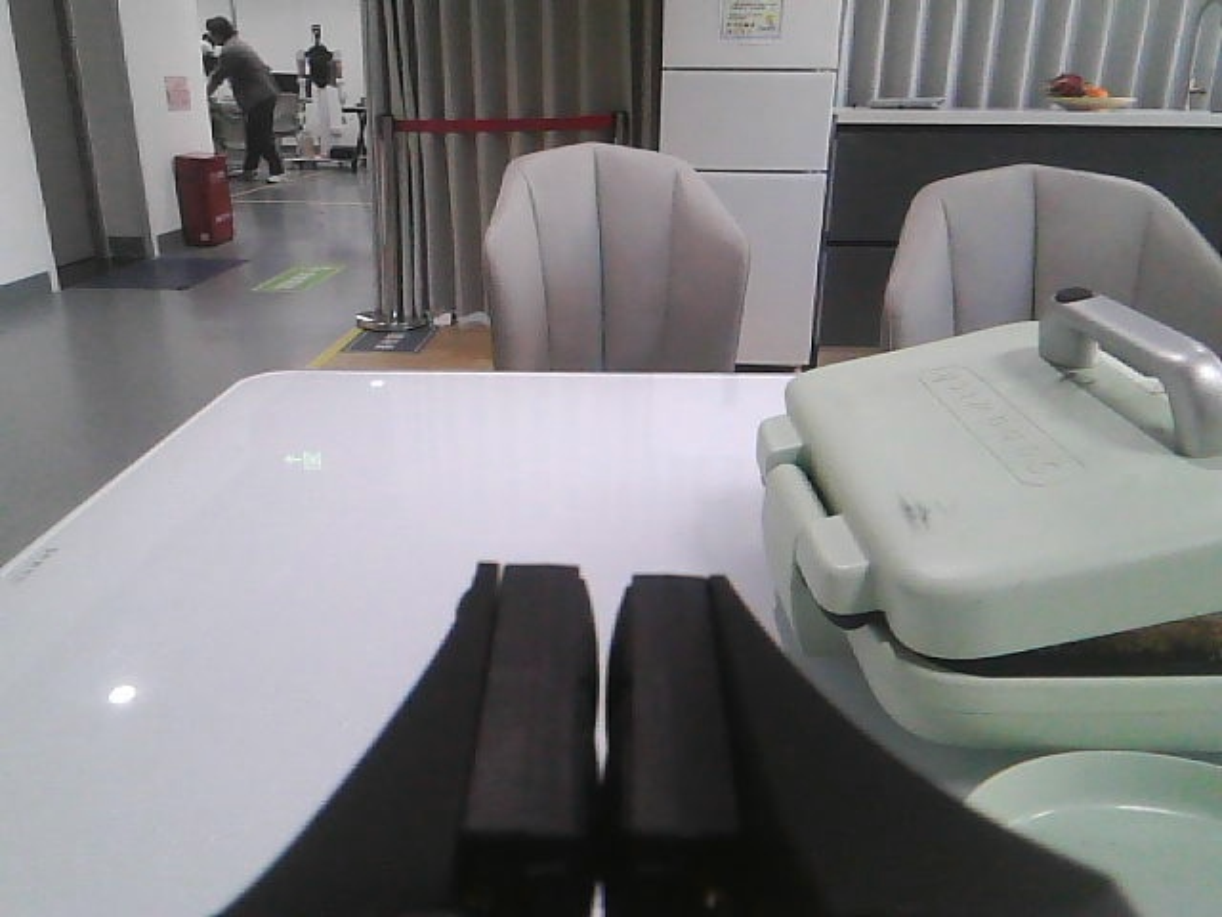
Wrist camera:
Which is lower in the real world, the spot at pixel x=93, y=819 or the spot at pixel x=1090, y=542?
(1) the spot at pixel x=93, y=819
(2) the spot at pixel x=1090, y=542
1

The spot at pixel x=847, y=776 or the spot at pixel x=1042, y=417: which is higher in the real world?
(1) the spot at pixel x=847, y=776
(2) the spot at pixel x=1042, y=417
1

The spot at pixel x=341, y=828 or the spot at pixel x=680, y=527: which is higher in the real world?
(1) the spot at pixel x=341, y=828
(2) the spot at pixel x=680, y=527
1

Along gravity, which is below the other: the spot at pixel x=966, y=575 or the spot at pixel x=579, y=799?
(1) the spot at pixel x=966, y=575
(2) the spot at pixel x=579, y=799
1

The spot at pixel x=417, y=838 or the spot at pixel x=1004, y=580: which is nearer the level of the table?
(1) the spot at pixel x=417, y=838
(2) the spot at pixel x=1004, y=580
2

